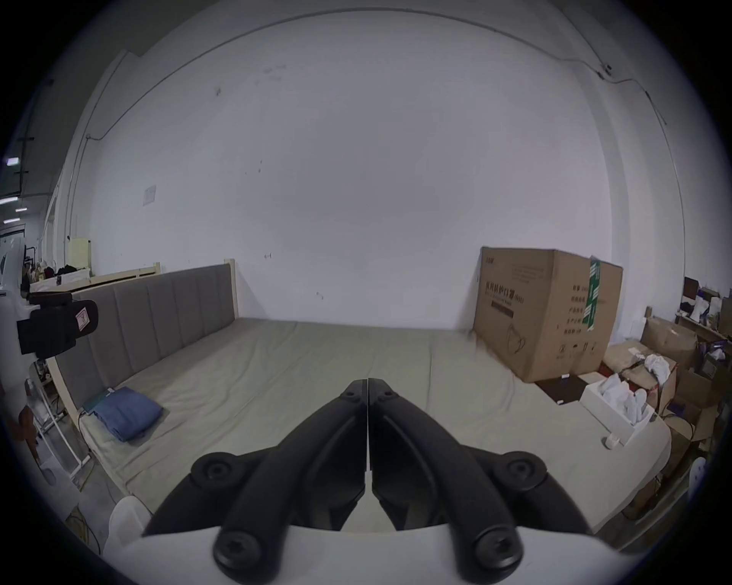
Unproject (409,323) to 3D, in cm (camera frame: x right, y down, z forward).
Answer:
(25.2, 17.8, 123.2)

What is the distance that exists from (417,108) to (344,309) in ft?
4.339

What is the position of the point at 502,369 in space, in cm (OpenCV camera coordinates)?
(55.5, 31.1, 73.1)

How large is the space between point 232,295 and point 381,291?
3.052 feet

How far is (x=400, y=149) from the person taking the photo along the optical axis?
104.7 cm

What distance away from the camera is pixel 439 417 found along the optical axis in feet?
1.655

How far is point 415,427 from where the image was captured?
0.060 metres

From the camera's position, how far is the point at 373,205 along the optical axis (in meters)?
1.123

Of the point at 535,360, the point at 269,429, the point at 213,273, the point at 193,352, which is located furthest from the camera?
the point at 213,273

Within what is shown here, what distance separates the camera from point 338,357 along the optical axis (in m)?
0.849

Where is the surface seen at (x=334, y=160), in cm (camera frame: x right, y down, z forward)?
(-18.0, -75.4, 108.3)

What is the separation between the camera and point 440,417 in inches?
19.87

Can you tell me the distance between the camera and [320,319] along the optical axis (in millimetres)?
1259

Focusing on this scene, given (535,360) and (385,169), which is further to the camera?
(385,169)

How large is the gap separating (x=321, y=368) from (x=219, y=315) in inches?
30.14

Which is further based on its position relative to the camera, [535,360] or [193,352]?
[193,352]

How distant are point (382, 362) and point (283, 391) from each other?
0.393 meters

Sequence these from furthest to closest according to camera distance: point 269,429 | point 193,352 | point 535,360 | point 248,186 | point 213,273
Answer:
point 248,186, point 213,273, point 193,352, point 535,360, point 269,429

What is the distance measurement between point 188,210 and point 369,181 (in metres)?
1.339

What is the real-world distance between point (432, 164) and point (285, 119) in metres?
0.972

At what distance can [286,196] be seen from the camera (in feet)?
3.729

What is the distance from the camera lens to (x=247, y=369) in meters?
0.693

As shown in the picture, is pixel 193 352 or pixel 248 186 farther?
pixel 248 186
